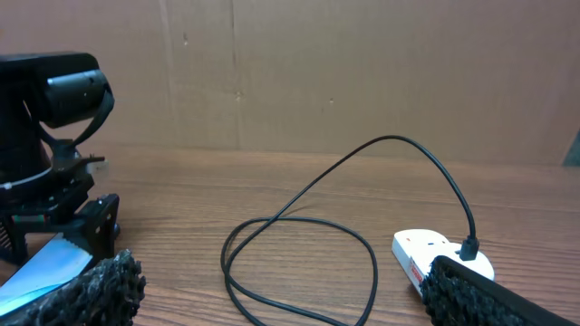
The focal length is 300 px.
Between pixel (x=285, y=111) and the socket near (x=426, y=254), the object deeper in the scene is pixel (x=285, y=111).
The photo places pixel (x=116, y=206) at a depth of 33.0 centimeters.
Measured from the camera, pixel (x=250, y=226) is 40.7 centimeters away.
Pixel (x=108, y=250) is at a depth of 33.0 centimeters.
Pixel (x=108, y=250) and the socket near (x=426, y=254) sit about 34.2 centimeters from each other.
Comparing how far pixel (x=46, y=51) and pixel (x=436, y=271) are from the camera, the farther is pixel (x=46, y=51).
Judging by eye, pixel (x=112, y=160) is 60.1 centimeters from the camera.
